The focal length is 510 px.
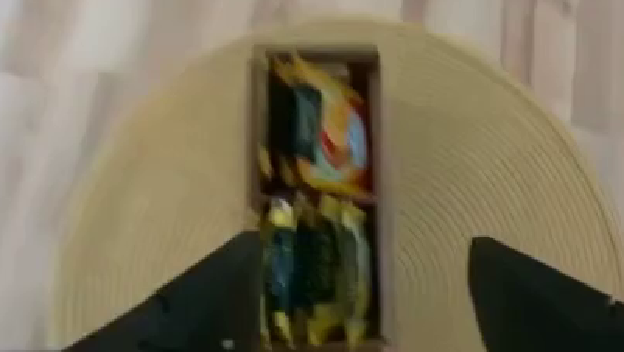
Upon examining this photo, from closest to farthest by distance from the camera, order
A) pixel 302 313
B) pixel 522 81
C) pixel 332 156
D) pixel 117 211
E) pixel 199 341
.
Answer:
pixel 199 341, pixel 302 313, pixel 332 156, pixel 117 211, pixel 522 81

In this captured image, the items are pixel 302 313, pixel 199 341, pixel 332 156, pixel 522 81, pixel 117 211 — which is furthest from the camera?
pixel 522 81

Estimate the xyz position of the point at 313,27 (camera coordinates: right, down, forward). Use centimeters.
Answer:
(0.1, -10.4, 35.1)

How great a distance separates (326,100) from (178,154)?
11.6 centimetres

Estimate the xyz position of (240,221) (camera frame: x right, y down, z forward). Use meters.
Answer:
(-0.045, 0.029, 0.322)

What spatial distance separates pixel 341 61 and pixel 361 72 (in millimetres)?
15

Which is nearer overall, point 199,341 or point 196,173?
point 199,341

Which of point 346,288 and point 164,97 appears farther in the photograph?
point 164,97

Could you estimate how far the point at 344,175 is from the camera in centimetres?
26.8

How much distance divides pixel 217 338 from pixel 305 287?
171mm

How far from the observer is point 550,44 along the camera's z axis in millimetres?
358

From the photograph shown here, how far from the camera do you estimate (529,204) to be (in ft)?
1.090

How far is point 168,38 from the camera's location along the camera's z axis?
345mm

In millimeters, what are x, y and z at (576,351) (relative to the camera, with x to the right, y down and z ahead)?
(36, 24, 68)

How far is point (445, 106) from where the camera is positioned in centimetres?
34.3

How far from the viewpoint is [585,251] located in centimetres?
32.8

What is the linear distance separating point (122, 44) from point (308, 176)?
0.587 feet

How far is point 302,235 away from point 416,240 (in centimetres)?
10.6

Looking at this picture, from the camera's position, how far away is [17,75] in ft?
1.098

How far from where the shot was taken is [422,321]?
0.315 metres

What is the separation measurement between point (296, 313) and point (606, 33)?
12.08 inches

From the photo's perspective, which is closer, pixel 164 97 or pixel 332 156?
pixel 332 156

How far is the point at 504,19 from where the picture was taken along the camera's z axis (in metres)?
0.360
